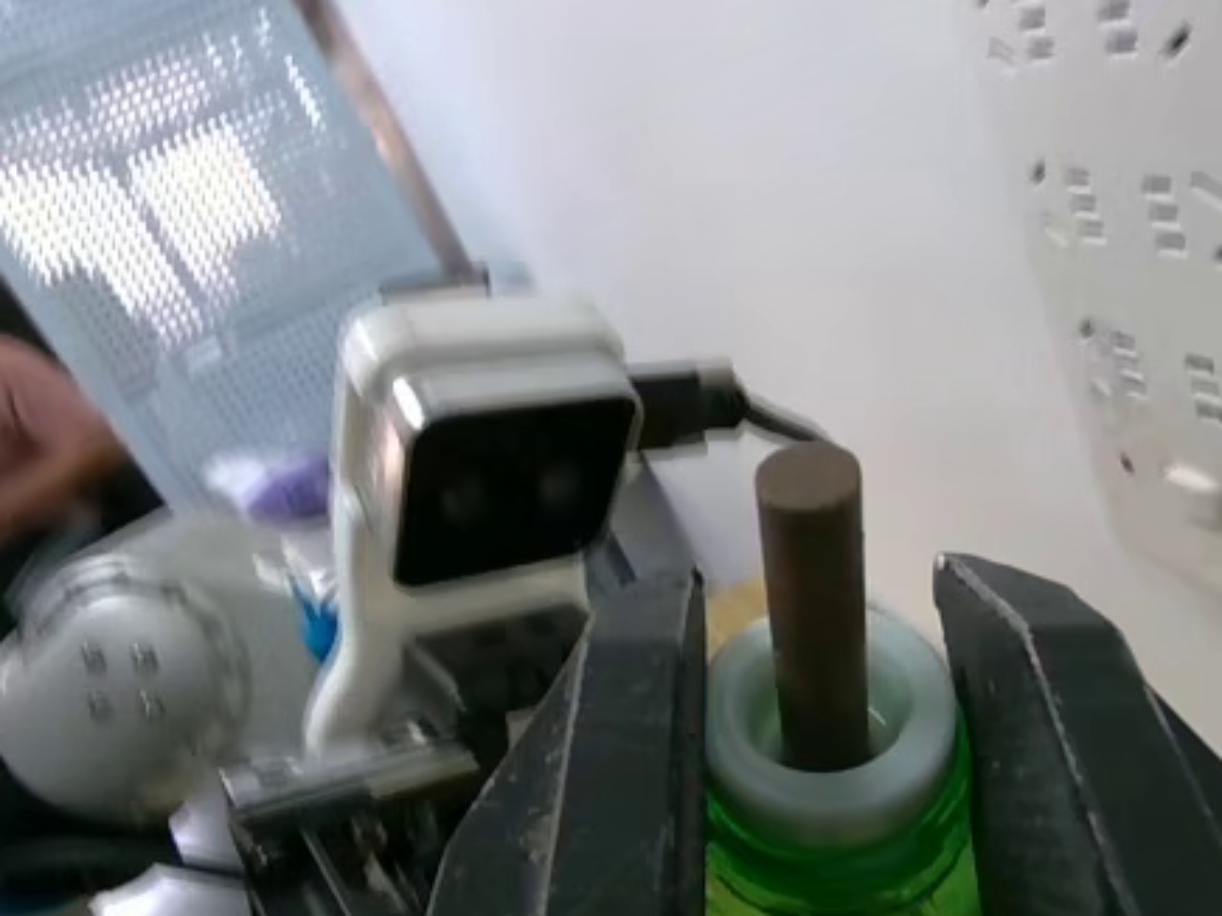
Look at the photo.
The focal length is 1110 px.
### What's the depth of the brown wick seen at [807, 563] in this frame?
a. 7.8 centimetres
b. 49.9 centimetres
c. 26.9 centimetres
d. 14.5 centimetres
a.

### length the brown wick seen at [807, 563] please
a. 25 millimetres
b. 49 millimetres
a.

